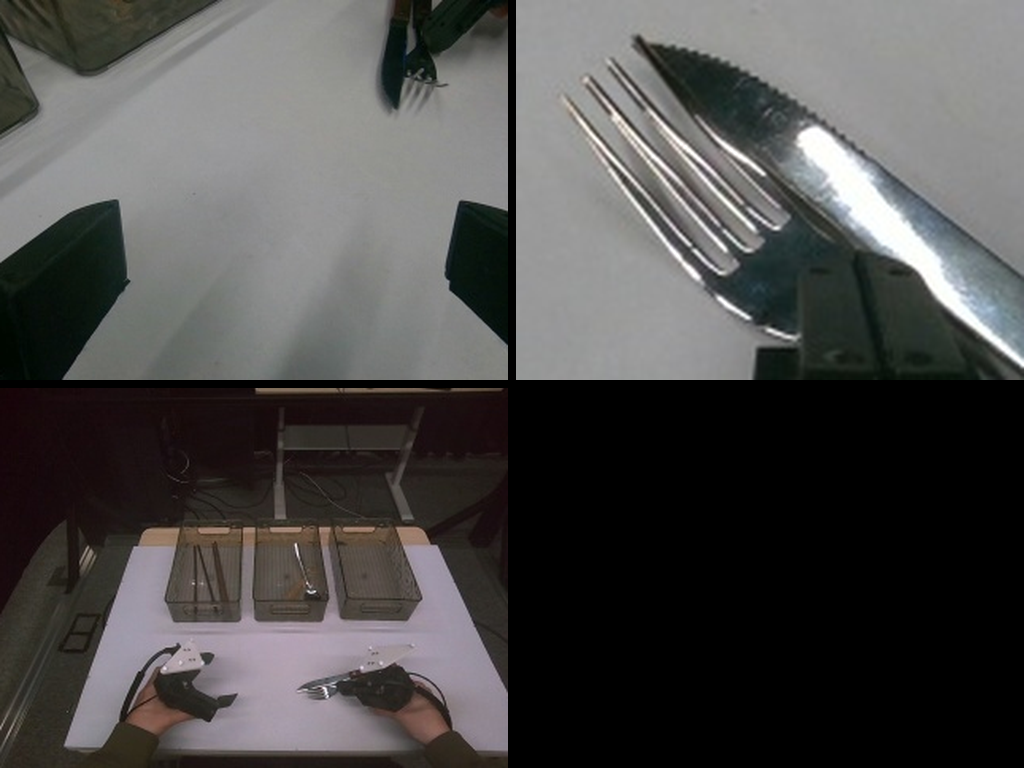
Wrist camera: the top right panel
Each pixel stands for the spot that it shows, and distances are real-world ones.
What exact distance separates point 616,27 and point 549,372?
7.9 centimetres

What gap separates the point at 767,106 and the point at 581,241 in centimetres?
4.3

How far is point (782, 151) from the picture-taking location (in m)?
0.12

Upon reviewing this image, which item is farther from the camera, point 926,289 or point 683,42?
point 683,42

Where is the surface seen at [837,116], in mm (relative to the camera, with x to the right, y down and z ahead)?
(13, -14, 138)

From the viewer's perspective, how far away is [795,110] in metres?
0.14

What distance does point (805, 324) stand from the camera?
0.261ft

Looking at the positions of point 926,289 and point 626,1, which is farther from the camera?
point 626,1

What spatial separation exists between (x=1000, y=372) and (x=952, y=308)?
10 mm

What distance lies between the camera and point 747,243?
0.11 metres

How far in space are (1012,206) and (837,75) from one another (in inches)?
1.75

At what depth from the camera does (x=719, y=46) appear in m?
0.15

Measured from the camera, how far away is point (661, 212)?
0.429 ft

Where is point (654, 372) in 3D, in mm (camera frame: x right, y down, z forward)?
(-19, 30, 114)

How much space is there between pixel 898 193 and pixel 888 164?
25 millimetres

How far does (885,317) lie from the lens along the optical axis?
0.08 meters

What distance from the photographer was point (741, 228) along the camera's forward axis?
0.376 feet

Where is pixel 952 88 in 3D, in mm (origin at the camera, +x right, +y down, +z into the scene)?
(36, -20, 139)

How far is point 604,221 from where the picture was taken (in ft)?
0.43

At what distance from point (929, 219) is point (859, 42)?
0.192 feet
